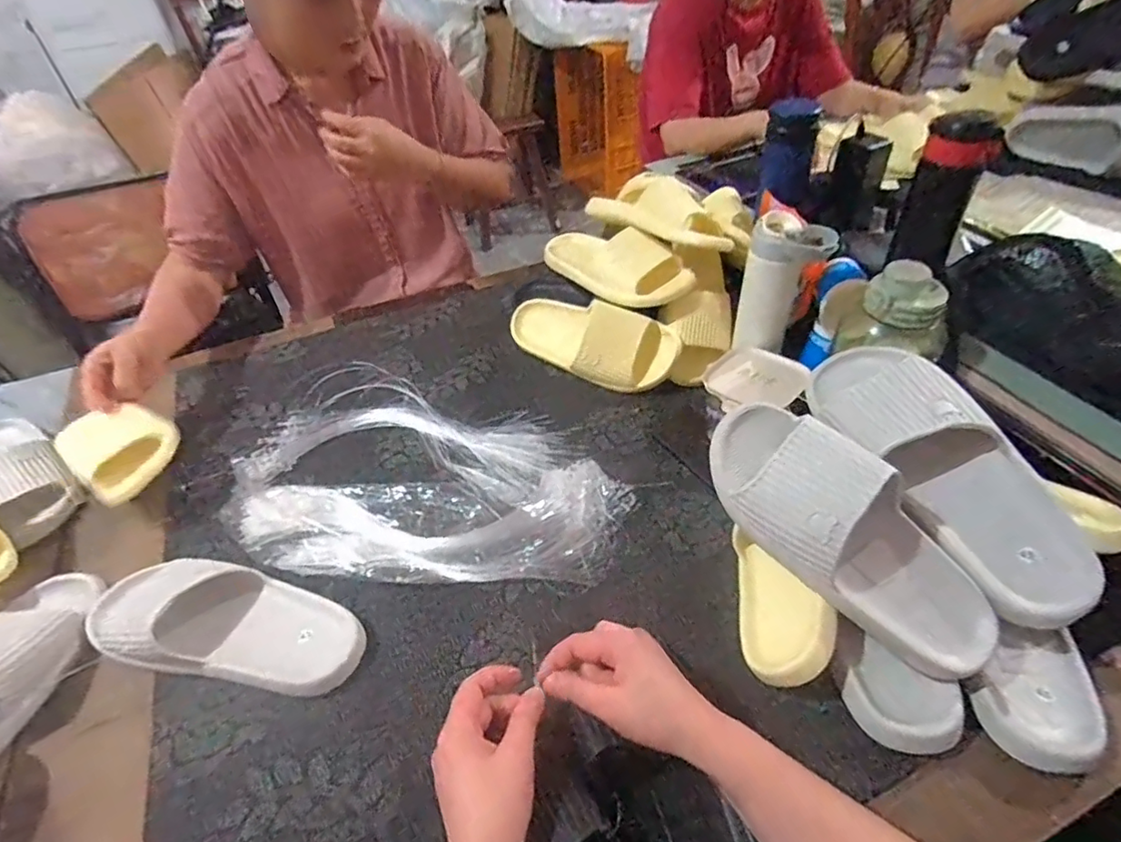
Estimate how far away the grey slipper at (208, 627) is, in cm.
54.9
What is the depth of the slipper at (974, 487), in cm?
51.7
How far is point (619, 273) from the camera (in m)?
0.81
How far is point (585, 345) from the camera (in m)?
0.79
